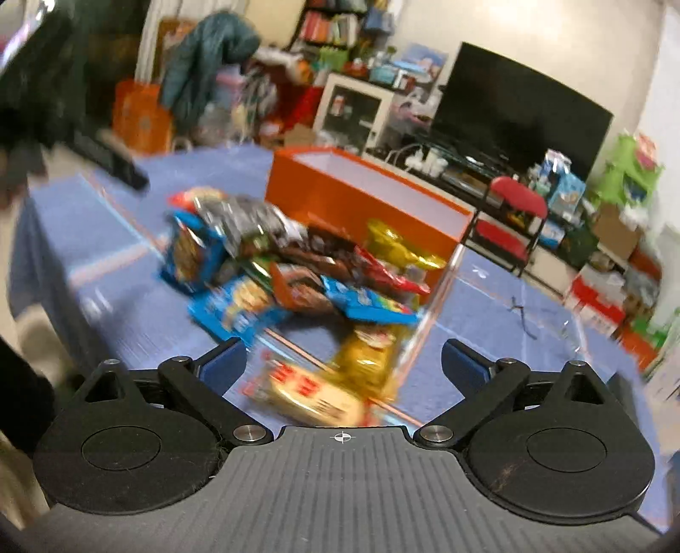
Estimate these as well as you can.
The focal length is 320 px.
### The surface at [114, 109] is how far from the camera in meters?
The surface at [114, 109] appears at a camera distance of 1.552 meters.

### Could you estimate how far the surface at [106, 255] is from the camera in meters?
The surface at [106, 255] lies at roughly 0.294 meters from the camera.

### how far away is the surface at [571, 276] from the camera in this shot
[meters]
Looking through the camera, the surface at [571, 276] is about 1.346 meters away.

